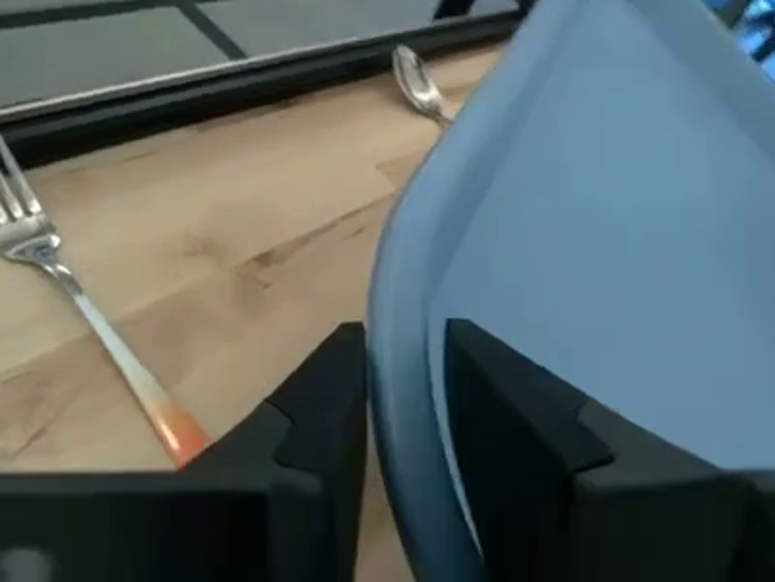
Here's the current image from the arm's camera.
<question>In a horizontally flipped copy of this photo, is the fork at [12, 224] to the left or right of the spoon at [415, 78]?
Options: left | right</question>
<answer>right</answer>
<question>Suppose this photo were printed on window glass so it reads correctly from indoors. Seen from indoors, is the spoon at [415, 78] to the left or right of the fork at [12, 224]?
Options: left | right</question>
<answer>right</answer>
